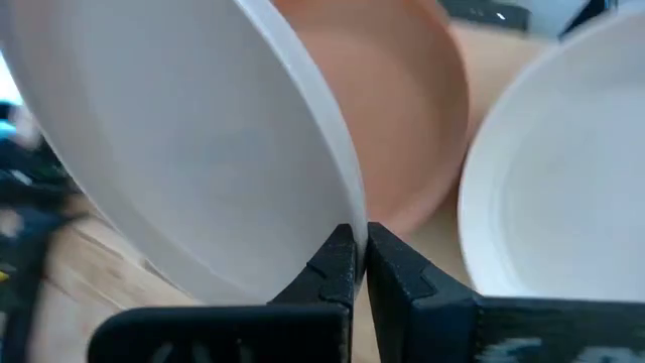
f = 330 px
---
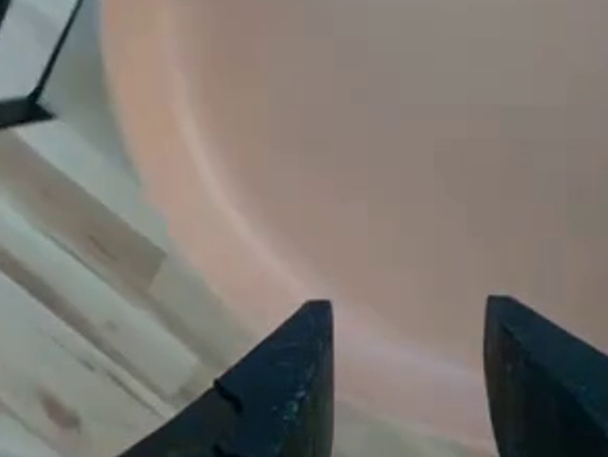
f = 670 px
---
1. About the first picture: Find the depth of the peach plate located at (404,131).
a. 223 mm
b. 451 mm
a
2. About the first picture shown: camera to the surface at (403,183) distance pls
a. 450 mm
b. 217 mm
b
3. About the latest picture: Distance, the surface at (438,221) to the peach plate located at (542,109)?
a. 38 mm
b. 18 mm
a
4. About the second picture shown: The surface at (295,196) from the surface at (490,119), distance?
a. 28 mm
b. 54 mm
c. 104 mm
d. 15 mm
b
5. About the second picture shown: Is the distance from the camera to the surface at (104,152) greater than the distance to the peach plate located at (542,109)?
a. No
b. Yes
b
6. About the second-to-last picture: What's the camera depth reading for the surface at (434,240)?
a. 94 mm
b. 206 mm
b
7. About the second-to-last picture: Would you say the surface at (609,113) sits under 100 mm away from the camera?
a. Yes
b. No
b
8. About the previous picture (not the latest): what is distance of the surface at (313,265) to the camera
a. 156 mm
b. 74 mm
b
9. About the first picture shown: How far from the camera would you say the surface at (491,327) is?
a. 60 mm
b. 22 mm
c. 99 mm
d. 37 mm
d
